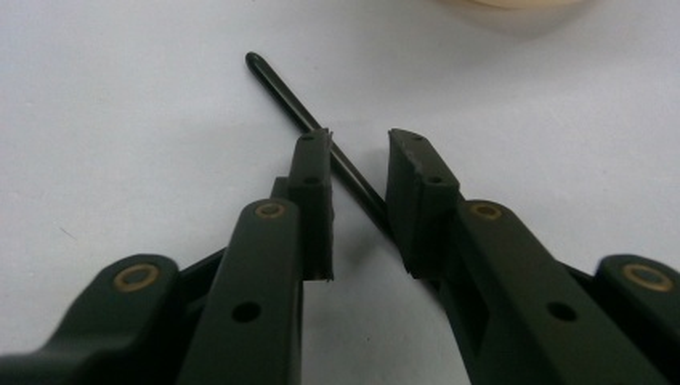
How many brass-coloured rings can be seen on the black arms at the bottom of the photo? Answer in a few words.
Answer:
Four rings
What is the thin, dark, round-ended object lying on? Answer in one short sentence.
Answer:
It is lying on a plain white surface.
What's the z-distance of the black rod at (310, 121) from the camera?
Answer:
10.9 cm.
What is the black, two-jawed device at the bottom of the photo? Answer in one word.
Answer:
Gripper
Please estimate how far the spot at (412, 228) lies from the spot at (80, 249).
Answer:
9.9 cm.
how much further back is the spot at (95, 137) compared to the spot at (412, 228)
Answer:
2.9 cm.
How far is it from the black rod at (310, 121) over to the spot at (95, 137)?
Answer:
6.8 cm.
